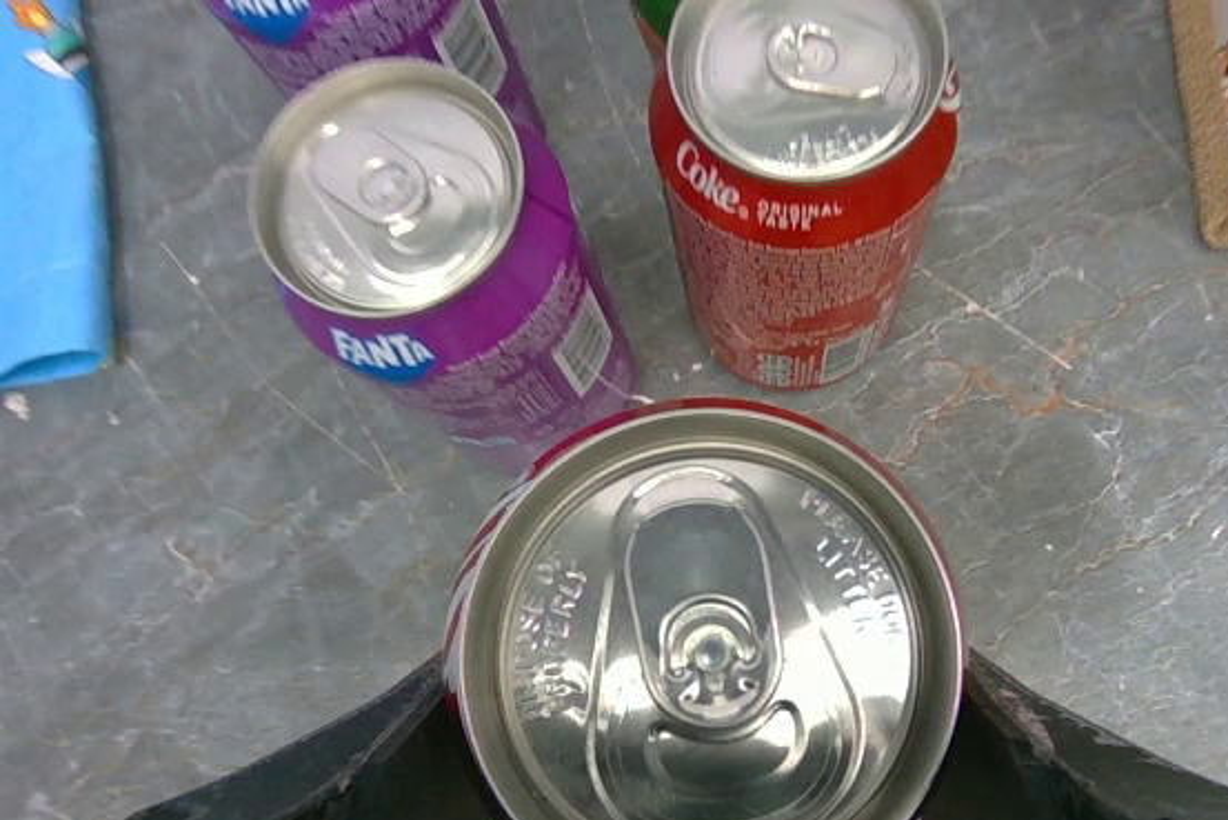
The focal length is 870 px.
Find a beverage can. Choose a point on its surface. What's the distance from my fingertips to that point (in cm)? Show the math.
Where the fingertips would meet: at (710, 643), depth ≈ 14.9 cm
Beverage can: at (707, 645), depth ≈ 9.3 cm
Forward = object depth - fingertip depth = 9.3 - 14.9 = -5.6 cm
Right of the fingertips ≈ 0.1 cm
Down from the fingertips ≈ -0.7 cm
Total distance = sqrt(forward^2 + right^2 + down^2) = sqrt((-5.6)^2 + 0.1^2 + (-0.7)^2) = 5.6 cm
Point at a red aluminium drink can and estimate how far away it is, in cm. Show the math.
Location: (802, 112)
Opposite edges: (667, 194), (935, 194)
Span in pixels = 935 - 667 = 268 px
Physical span ≈ 5.5 cm
Distance from the camera = focal length * physical span / span in pixels = 870 * 5.5 / 268 = 17.9 cm
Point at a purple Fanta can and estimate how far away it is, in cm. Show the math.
Location: (423, 243)
Opposite edges: (303, 330), (570, 197)
Span in pixels = sqrt((570 - 303)^2 + (330 - 197)^2) = 298 px
Physical span ≈ 6.0 cm
Distance from the camera = focal length * physical span / span in pixels = 870 * 6.0 / 298 = 17.5 cm
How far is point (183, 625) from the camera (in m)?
0.269
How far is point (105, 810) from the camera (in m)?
0.261
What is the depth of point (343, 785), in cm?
8.3
